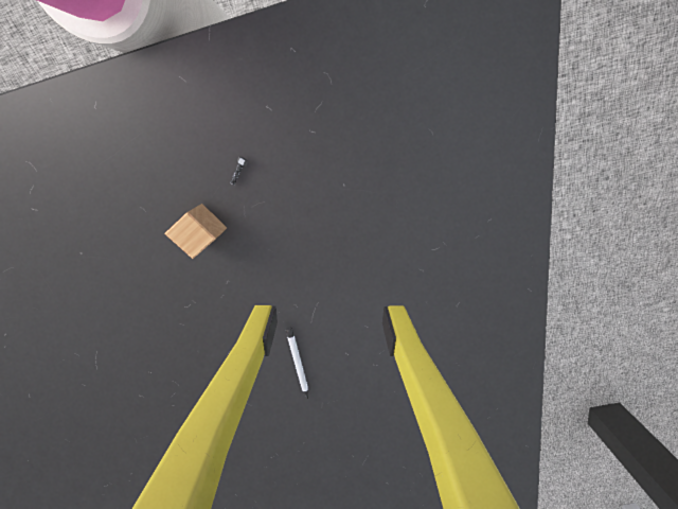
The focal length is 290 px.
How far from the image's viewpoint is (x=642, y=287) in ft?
4.25

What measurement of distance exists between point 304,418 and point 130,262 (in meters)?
0.30

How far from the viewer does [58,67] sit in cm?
93.6

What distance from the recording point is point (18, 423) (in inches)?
16.40

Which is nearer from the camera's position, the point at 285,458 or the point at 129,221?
the point at 129,221

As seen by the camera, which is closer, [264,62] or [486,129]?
[264,62]

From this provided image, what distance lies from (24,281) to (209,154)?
26.5cm

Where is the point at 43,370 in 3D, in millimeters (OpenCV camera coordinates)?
(-382, 150, 376)

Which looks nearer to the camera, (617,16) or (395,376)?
(395,376)

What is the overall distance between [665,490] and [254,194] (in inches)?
80.98

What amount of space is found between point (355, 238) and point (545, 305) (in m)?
0.24

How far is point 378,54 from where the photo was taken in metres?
0.24

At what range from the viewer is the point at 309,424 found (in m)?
0.42

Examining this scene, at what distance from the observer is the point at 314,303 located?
0.34 m

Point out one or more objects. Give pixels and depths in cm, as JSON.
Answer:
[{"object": "bolt", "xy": [238, 169], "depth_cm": 27.0}, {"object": "pen", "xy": [297, 360], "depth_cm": 36.3}, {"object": "block", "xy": [196, 230], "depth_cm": 26.6}]

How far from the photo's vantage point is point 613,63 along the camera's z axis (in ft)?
3.10

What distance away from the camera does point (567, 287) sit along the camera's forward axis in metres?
1.29

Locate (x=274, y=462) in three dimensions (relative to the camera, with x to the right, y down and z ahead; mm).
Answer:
(-101, 329, 459)
